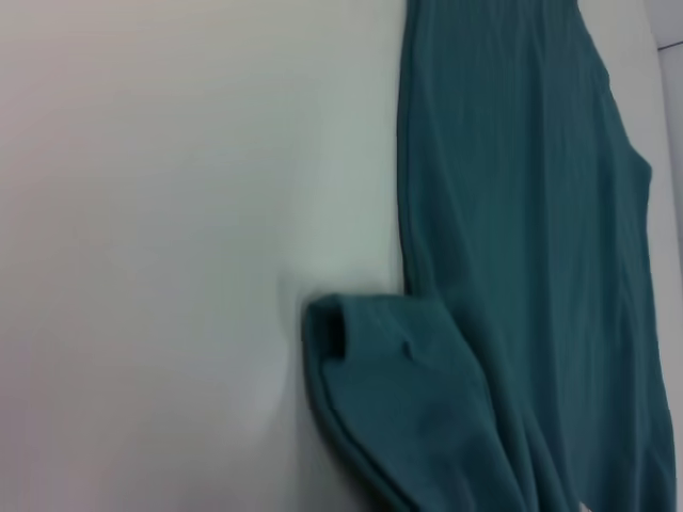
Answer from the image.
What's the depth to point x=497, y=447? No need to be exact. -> ~0.26 meters
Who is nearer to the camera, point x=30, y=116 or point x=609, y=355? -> point x=30, y=116
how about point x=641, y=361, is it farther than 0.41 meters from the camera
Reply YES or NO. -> YES
